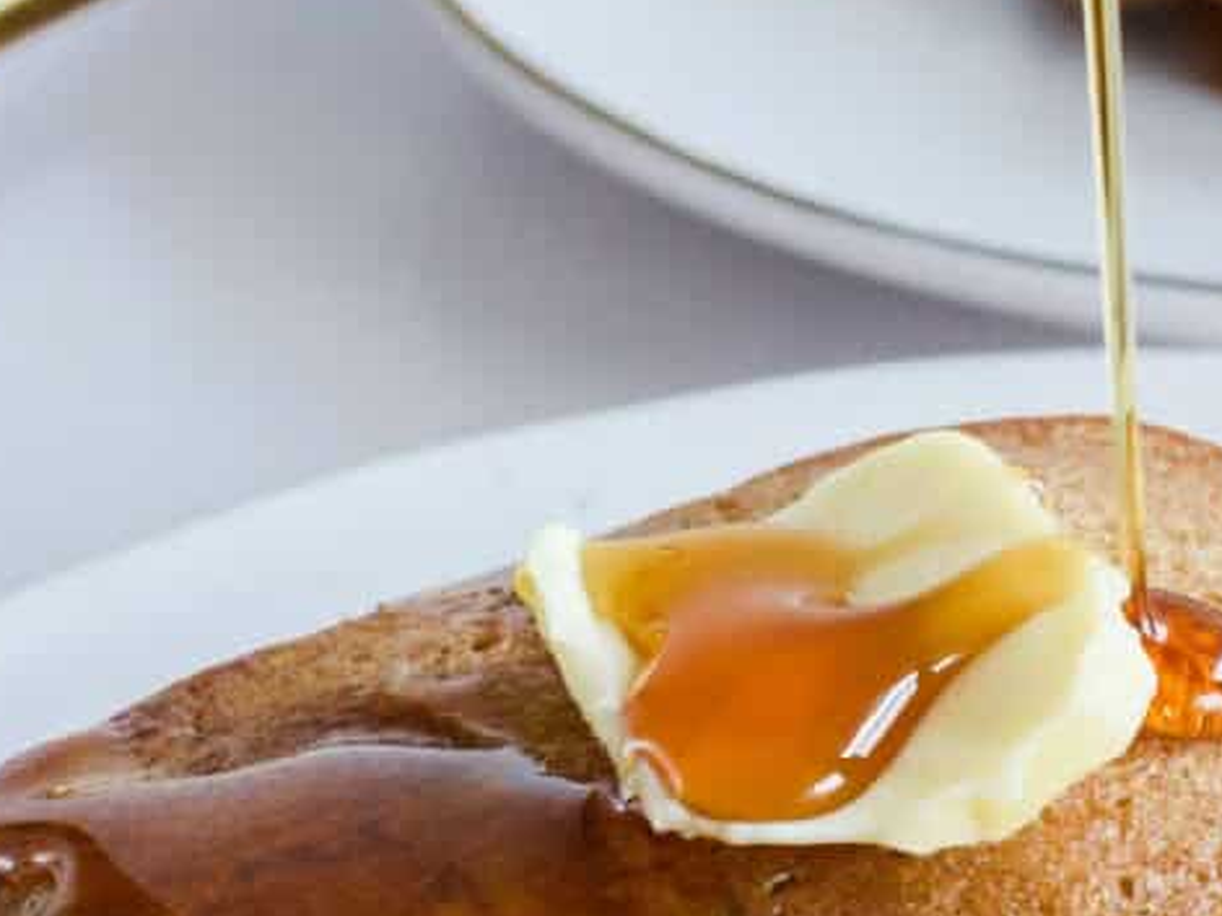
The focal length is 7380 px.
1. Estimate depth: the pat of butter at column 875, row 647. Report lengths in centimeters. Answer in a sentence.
From the lens, the pat of butter at column 875, row 647 is about 41.5 centimeters away.
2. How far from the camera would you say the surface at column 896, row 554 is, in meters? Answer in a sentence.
The distance from the camera to the surface at column 896, row 554 is 0.422 meters.
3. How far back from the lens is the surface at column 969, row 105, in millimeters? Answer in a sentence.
The distance from the camera to the surface at column 969, row 105 is 572 millimeters.
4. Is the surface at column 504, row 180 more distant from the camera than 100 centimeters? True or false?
False
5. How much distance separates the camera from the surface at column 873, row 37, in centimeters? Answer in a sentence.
Along the camera's viewing axis, the surface at column 873, row 37 is 58.5 centimeters out.
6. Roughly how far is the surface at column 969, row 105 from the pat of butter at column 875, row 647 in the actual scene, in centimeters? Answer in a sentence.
Between the surface at column 969, row 105 and the pat of butter at column 875, row 647, the distance is 16.5 centimeters.
